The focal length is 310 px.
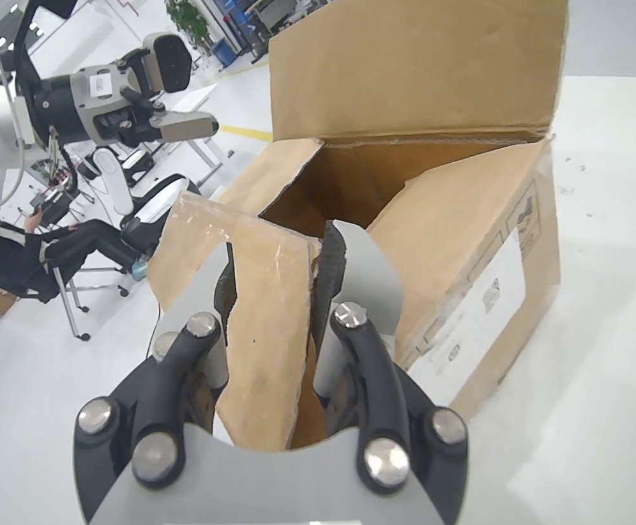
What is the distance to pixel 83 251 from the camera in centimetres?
194.1

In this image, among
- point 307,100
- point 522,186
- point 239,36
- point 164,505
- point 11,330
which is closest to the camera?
point 164,505

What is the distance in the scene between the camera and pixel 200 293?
0.314 feet

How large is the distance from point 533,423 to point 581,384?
1.75 inches

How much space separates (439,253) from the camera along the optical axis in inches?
6.86

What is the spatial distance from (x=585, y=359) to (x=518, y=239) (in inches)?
5.24

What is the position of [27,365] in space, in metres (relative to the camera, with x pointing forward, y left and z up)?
(2.284, 2.474, -0.899)

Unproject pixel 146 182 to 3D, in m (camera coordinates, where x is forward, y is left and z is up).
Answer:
(3.913, 2.377, 1.103)

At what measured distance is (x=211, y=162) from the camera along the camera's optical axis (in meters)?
2.741

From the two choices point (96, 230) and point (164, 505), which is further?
point (96, 230)

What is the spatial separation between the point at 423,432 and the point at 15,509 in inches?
95.17

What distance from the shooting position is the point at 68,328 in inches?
91.02

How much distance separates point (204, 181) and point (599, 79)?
2.799m

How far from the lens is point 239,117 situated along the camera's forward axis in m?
3.410

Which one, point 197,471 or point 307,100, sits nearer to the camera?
point 197,471

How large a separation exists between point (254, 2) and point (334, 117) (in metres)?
6.318

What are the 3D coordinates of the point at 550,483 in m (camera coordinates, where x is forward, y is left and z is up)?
(0.214, -0.156, -0.148)

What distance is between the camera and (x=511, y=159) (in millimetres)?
184

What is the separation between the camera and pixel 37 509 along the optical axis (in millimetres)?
1278

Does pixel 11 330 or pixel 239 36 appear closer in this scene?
pixel 11 330

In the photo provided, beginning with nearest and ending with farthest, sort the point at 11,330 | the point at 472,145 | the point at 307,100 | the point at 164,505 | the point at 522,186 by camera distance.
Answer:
the point at 164,505 < the point at 522,186 < the point at 472,145 < the point at 307,100 < the point at 11,330

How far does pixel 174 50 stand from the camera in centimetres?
28.1

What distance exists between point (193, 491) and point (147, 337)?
193.5cm
